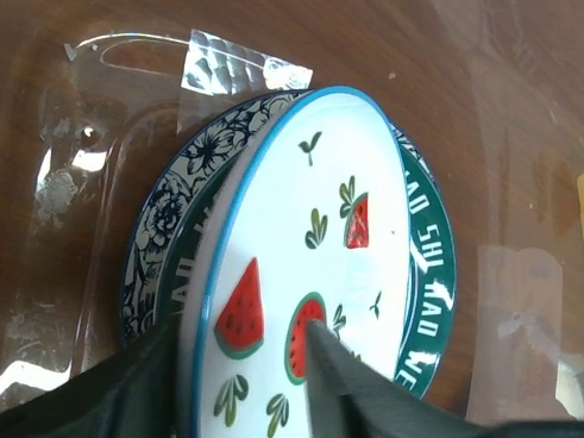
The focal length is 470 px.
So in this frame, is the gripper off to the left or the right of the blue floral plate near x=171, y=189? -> Right.
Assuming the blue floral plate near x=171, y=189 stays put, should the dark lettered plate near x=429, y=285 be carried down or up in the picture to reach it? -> Up.
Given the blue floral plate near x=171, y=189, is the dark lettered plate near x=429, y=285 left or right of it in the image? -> Right.
